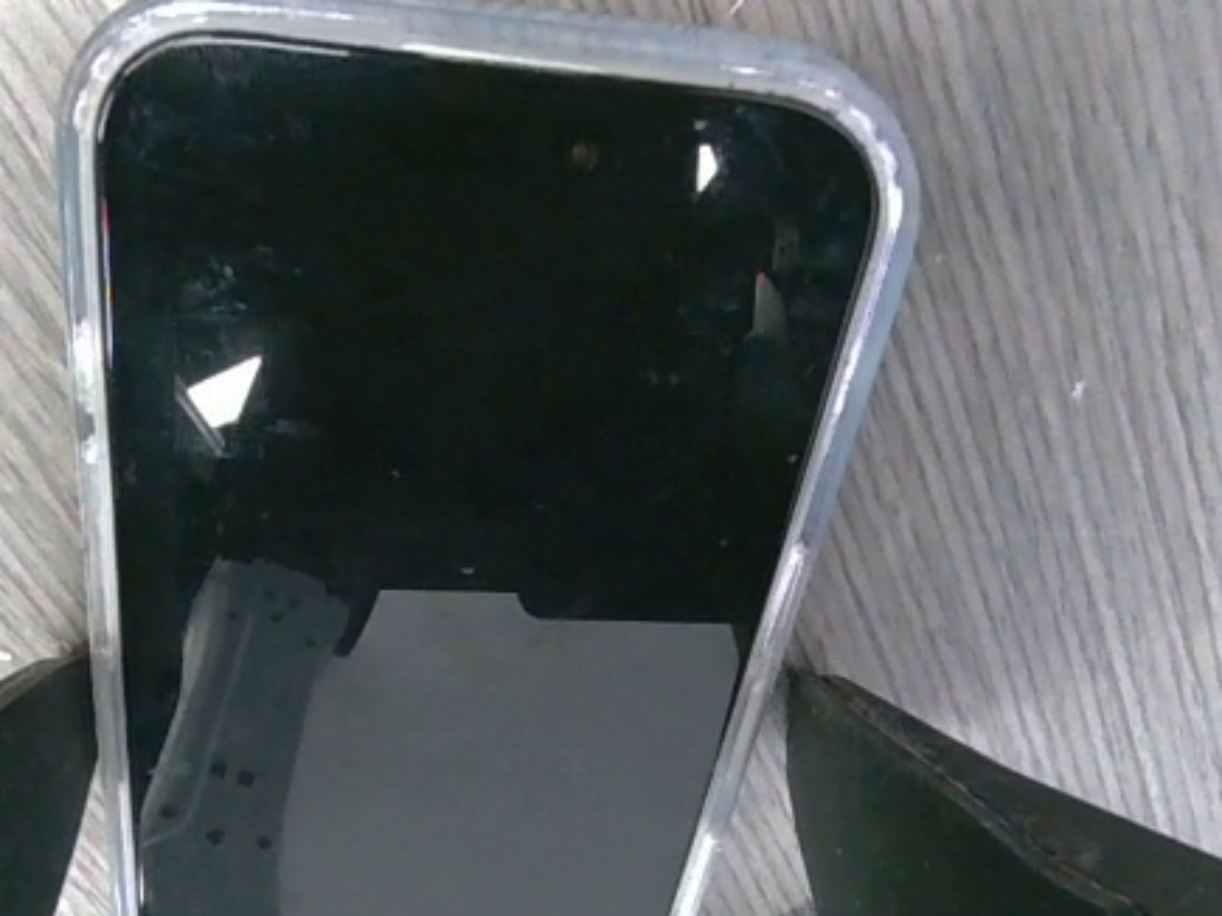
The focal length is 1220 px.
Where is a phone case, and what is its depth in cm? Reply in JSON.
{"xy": [240, 7], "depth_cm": 10.5}
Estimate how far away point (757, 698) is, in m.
0.141
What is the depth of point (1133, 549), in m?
0.140
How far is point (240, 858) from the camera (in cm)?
15.7
